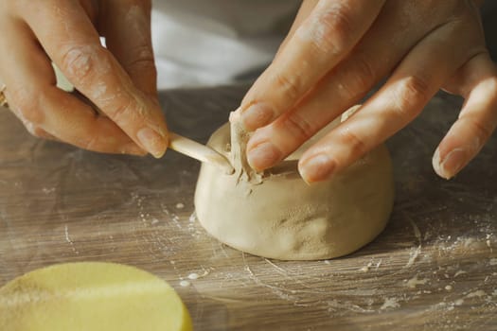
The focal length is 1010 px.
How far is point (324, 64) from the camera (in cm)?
39.8
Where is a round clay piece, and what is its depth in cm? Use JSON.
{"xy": [292, 203], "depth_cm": 43.1}
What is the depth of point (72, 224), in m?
0.467
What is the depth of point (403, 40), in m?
0.421
